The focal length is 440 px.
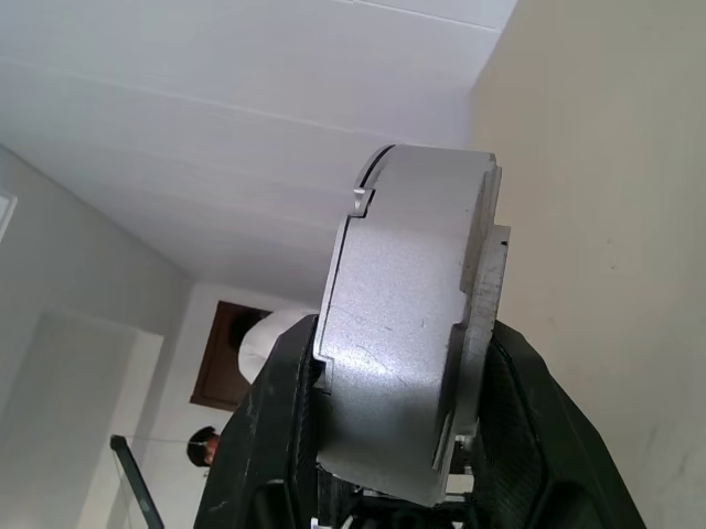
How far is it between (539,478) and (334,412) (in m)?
0.034

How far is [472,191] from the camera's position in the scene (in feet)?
0.276

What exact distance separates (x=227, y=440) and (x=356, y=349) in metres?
0.025

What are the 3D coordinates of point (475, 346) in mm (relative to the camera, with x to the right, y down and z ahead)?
(23, 15, 77)

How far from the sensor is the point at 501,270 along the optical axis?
3.26 inches

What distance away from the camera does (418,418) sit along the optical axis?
0.244 feet

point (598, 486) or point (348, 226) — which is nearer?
point (598, 486)

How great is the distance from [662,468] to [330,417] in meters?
0.205

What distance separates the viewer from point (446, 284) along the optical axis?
7.5 cm

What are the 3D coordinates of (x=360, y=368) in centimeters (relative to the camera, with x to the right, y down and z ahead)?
(0.2, 1.9, 7.6)

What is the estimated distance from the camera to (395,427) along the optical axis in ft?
0.250

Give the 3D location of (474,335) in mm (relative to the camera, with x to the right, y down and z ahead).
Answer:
(23, 13, 78)

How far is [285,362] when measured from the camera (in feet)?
0.249

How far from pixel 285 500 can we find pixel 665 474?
0.218 meters

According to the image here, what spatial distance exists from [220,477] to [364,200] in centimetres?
5.5

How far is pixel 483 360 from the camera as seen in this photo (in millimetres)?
77

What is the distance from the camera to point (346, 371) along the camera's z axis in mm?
77

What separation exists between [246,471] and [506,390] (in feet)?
0.142

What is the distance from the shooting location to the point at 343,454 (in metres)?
0.081

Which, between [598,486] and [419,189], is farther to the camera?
[419,189]

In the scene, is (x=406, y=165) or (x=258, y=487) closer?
(x=258, y=487)
